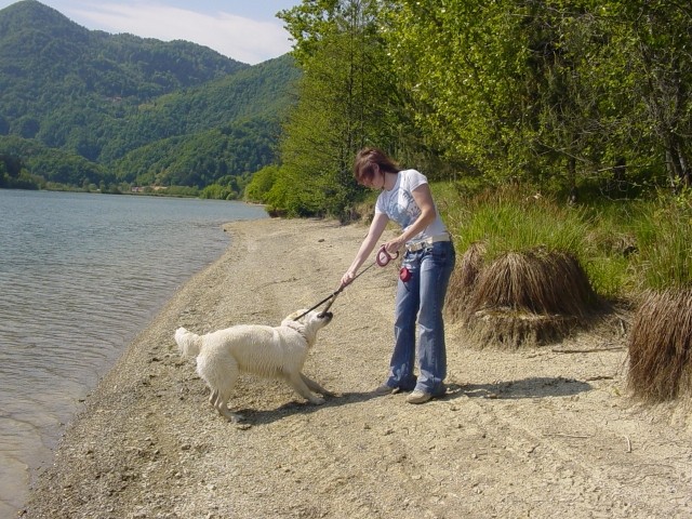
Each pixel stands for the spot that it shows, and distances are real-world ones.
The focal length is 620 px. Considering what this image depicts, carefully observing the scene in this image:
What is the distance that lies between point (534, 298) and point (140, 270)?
1716 centimetres

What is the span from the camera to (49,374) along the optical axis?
9.57 metres

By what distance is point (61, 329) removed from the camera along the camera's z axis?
502 inches

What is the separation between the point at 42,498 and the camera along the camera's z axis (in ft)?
18.2

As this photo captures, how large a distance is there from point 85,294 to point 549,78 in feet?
42.2

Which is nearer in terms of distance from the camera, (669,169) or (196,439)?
(196,439)

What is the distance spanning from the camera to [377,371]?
307 inches

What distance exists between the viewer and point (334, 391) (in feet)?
23.7

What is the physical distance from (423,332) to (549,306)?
249 cm

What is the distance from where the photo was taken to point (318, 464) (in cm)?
533

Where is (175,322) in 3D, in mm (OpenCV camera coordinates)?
(-3439, 1277, 12609)

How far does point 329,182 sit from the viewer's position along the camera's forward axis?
36.2 m

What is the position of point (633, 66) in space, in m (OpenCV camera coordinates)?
(4.77, -3.21, 10.38)

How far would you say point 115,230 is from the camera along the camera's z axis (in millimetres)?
42688

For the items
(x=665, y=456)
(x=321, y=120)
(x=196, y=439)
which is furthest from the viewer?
(x=321, y=120)

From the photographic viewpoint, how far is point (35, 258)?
2492 centimetres

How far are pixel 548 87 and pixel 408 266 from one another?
882 centimetres

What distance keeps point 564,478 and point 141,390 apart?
568cm

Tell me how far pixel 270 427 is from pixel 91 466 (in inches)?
69.4

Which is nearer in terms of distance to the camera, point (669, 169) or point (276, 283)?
point (669, 169)

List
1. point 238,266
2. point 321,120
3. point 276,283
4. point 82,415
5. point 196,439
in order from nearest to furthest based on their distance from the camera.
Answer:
point 196,439
point 82,415
point 276,283
point 238,266
point 321,120

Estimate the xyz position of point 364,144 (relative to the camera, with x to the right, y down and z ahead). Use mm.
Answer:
(1058, -6437, 34906)

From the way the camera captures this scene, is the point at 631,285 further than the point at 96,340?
No
